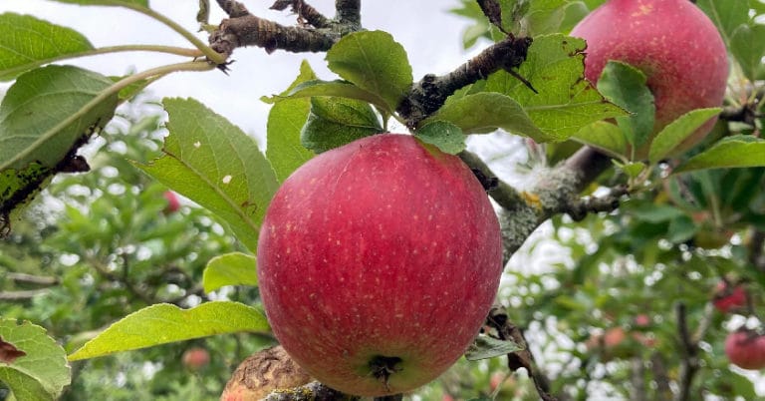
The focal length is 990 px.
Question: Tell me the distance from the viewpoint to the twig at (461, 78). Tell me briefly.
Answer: From the lens, the twig at (461, 78) is about 30.6 centimetres away.

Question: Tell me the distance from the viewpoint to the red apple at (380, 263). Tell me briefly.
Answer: From the lens, the red apple at (380, 263) is about 27.1 centimetres away.

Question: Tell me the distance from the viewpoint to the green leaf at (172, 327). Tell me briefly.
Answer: From the lens, the green leaf at (172, 327) is about 34.0 centimetres away.

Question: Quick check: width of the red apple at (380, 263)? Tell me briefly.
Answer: The breadth of the red apple at (380, 263) is about 7.4 centimetres.

